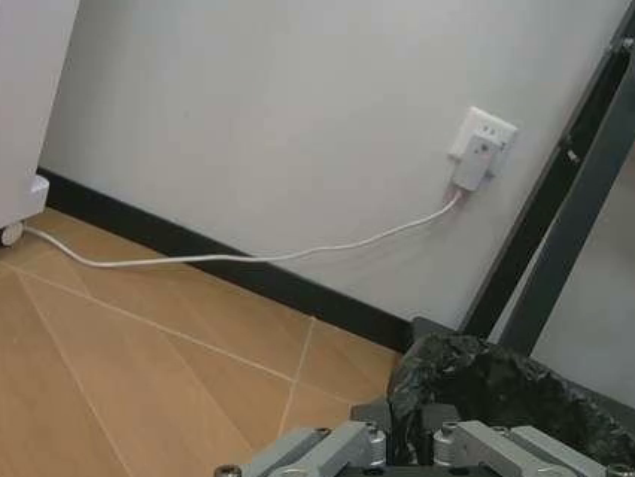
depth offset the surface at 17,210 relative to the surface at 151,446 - 21.3 centimetres
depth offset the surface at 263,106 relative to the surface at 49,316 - 22.0 centimetres
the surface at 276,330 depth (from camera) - 94.0 centimetres
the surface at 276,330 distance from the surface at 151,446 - 36.3 centimetres
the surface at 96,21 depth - 96.5 centimetres
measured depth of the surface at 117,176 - 102.6 centimetres
